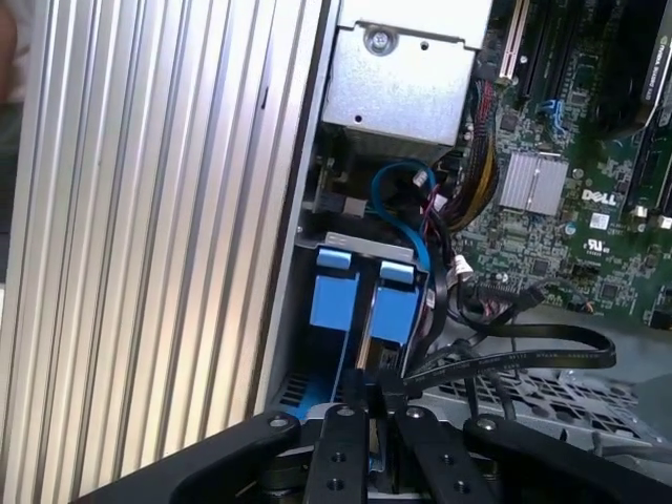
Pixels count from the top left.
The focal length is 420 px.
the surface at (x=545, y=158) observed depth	32 cm.
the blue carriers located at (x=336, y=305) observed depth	21 cm.
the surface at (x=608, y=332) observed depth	35 cm.
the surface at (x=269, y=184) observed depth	36 cm.
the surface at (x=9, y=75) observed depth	40 cm.
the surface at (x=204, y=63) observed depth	36 cm.
